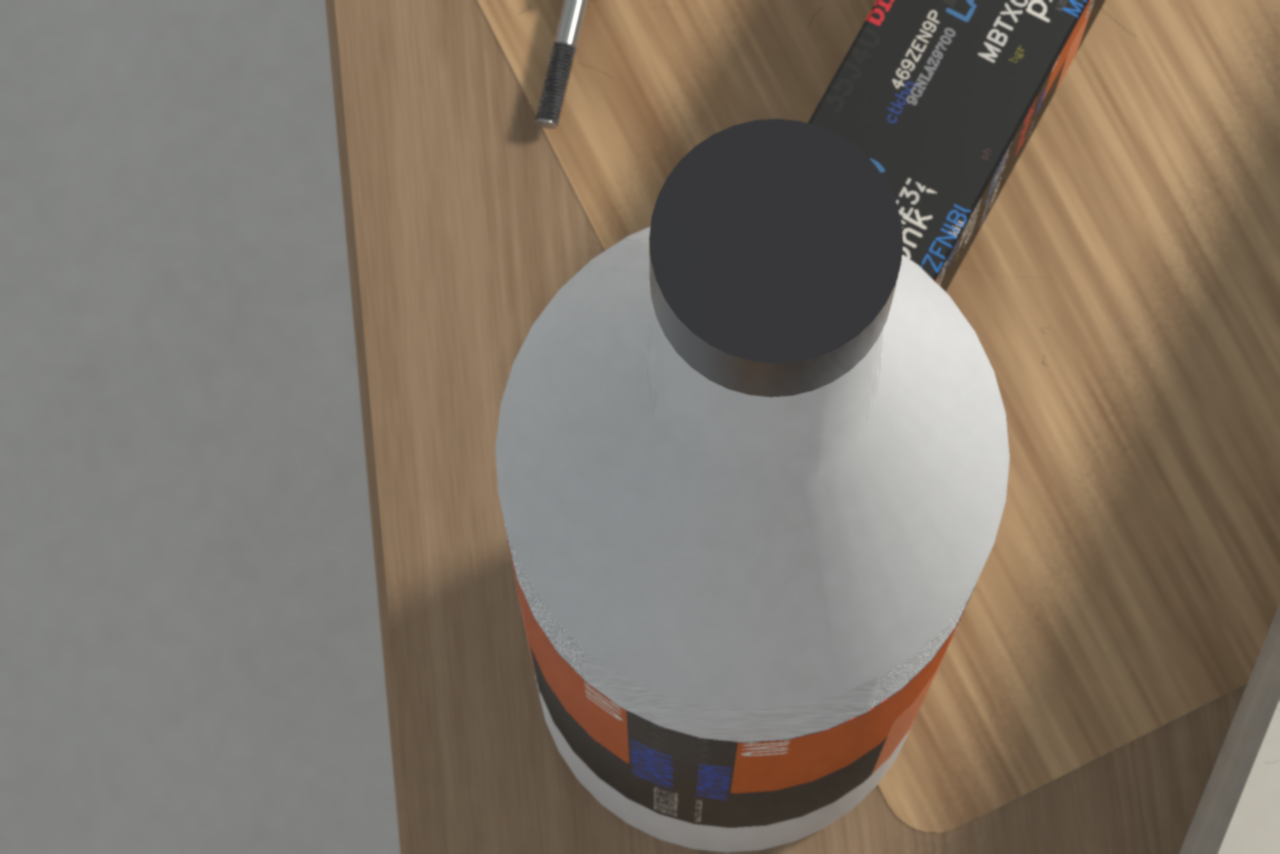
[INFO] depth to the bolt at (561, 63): 75.5 cm
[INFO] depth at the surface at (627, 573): 52.8 cm
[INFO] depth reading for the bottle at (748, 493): 50.2 cm
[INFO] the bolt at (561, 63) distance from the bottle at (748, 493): 26.8 cm
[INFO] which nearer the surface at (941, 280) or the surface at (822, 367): the surface at (822, 367)
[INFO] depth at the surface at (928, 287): 55.2 cm
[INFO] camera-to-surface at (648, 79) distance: 76.2 cm
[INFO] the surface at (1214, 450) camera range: 74.4 cm
